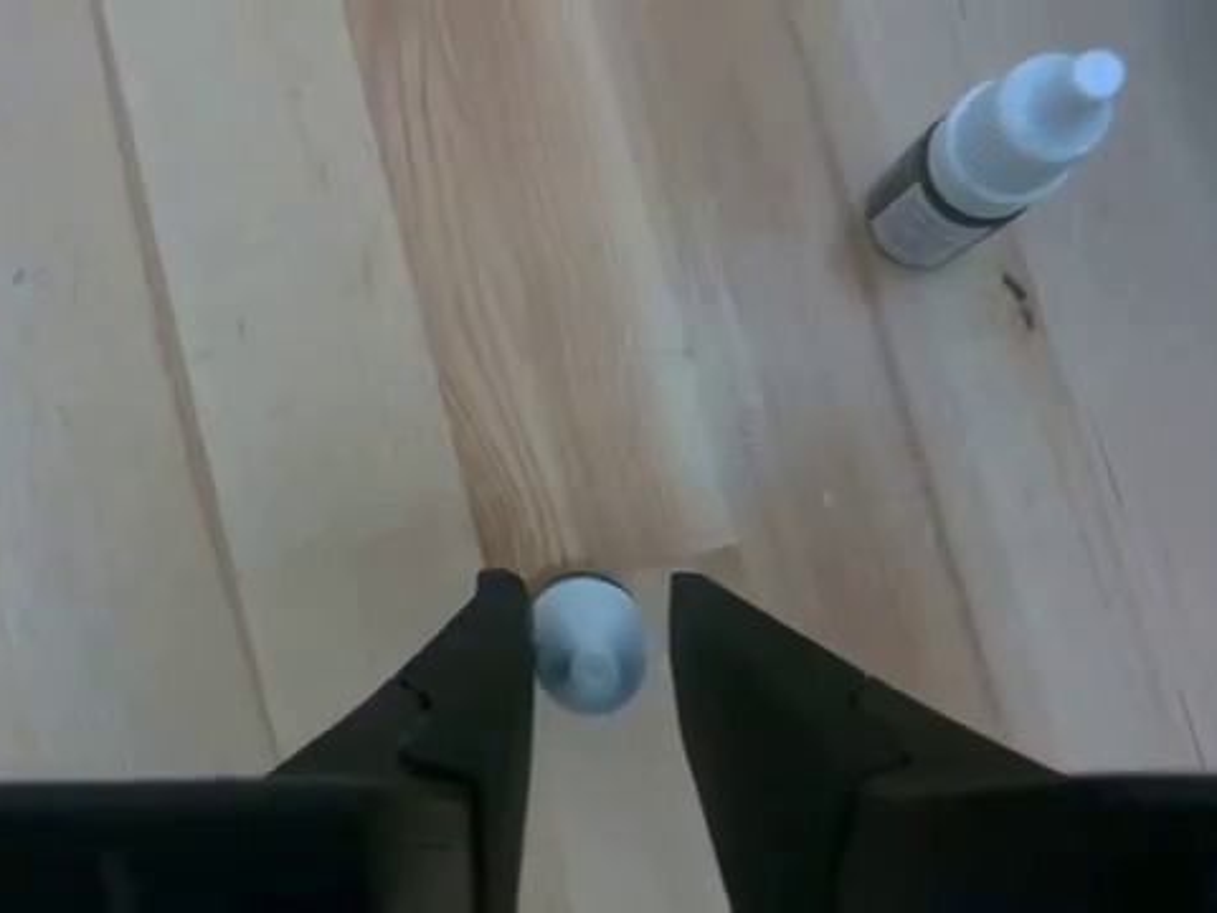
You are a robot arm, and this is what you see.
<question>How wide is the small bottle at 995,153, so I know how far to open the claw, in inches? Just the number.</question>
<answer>0.7</answer>
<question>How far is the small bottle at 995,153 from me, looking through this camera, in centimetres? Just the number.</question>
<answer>10.8</answer>
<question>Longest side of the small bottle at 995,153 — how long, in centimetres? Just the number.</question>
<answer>4.4</answer>
